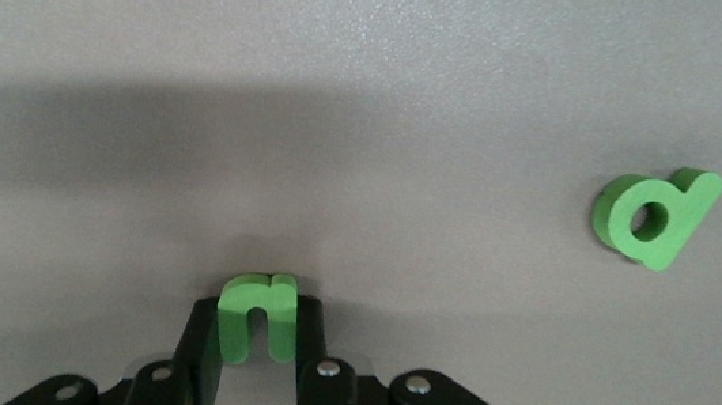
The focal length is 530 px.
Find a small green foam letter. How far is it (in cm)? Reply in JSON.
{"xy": [677, 204], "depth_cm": 14.7}
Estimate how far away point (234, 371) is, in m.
0.158
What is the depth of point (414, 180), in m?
0.152
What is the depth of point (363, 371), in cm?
15.9
